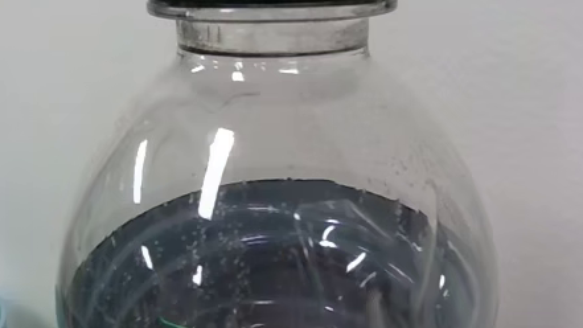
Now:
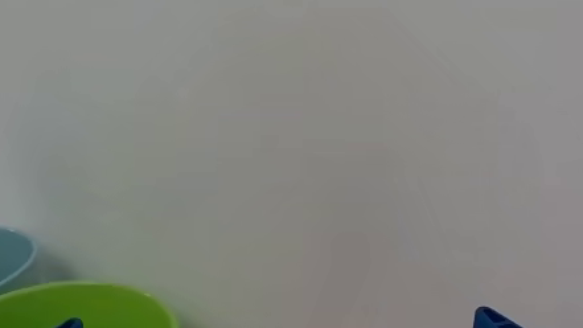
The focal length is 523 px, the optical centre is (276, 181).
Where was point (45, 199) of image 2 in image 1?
[13, 253]
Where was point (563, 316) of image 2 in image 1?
out of view
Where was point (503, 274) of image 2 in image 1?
out of view
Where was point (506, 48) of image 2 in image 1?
out of view
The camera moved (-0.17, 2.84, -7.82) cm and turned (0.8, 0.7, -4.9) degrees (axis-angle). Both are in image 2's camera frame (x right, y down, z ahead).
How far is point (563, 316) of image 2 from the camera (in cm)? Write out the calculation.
Same point in image 1: out of view, so can't triangulate
Depth by eye ≈ 24.1 cm
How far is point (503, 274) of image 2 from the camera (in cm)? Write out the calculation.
Same point in image 1: out of view, so can't triangulate
Depth by eye ≈ 25.2 cm
